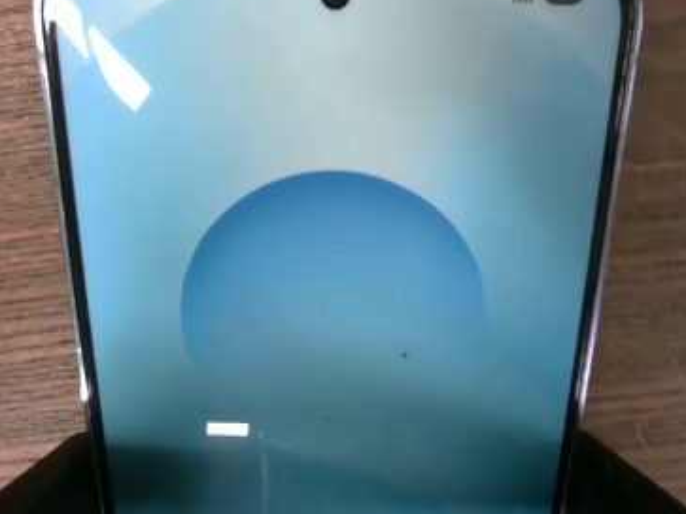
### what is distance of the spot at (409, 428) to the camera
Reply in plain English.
The spot at (409, 428) appears at a camera distance of 3.3 in.

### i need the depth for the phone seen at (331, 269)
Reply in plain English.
From the look of it, the phone seen at (331, 269) is 3.0 in from the camera.

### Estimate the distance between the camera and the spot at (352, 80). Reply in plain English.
From where the picture was taken, the spot at (352, 80) is about 2.7 in away.

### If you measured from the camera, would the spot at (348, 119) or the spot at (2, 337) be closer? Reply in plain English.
In this photo, of the spot at (348, 119) and the spot at (2, 337), the one closer to the camera is the spot at (348, 119).

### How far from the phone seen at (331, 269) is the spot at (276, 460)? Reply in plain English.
The spot at (276, 460) and the phone seen at (331, 269) are 1.1 in apart.

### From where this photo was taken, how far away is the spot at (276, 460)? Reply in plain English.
The depth of the spot at (276, 460) is 3.3 in.

